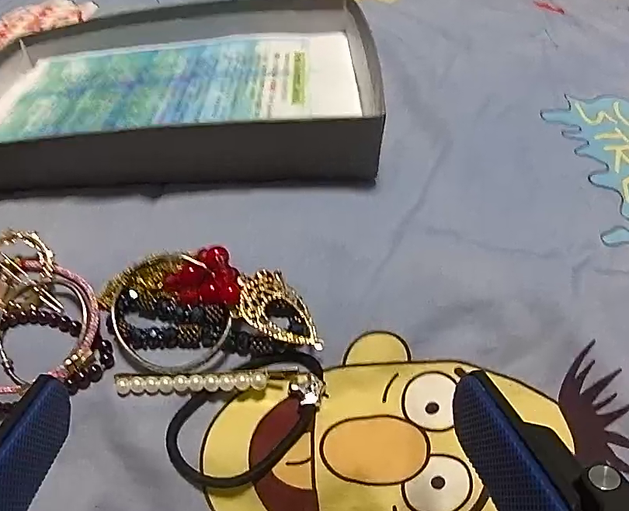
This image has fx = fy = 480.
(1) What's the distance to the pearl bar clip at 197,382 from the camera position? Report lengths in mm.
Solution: 167 mm
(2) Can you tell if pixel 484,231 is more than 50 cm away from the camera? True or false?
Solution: false
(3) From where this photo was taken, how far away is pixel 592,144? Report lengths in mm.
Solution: 264 mm
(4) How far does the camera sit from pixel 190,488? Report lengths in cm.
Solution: 14.6 cm
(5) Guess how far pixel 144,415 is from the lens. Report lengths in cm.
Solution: 16.0 cm
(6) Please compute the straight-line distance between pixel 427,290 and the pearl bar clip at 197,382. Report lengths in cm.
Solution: 9.4 cm
